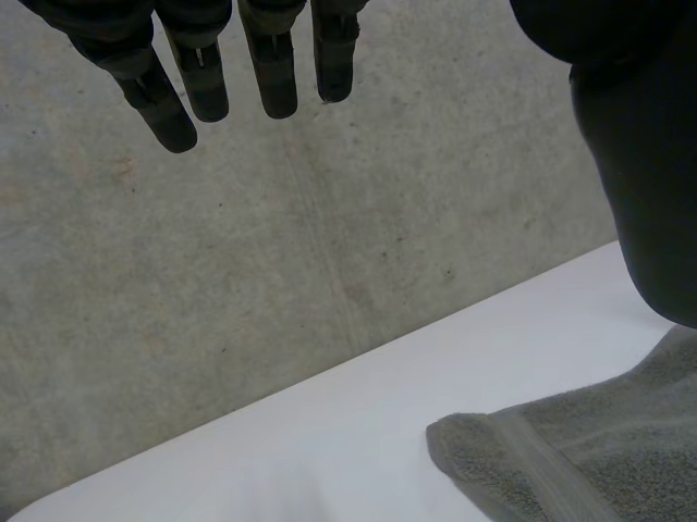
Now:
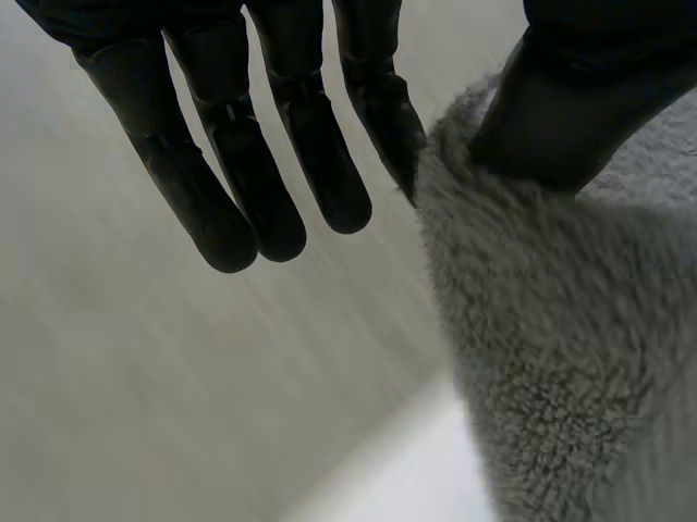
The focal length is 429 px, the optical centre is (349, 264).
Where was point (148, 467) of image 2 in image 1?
[138, 338]
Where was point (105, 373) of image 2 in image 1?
[122, 259]
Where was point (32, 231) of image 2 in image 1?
[94, 135]
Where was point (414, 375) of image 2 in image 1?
[369, 334]
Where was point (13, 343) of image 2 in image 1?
[62, 216]
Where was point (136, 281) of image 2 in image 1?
[163, 194]
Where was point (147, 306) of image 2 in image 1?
[166, 216]
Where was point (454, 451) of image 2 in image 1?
[370, 394]
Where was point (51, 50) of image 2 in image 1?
out of view
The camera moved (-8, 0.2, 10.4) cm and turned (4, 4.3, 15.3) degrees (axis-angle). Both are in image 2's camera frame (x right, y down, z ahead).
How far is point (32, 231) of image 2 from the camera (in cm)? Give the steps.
Same point in image 1: (94, 135)
Lens distortion: small
Corrected for the turn = (94, 135) rotated by (-4, -4.3, -15.3) degrees = (30, 239)
Parallax in y = 239 − 231 = 8 px, too small to triangulate
Estimated depth ≈ 47.0 cm
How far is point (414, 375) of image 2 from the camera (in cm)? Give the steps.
Same point in image 1: (369, 334)
Lens distortion: small
Corrected for the turn = (369, 334) rotated by (-4, -4.3, -15.3) degrees = (359, 361)
Parallax in x = 359 − 414 = -55 px
Pixels from centre = 359 − 349 = 10 px
Depth = (focal length × move right − pixels from centre × move ahead) / parallax = (429 × (-8) − 10 × 10.4) / (-55) = (-3432 − 104) / (-55) = -3536 / (-55) = 64.3 cm
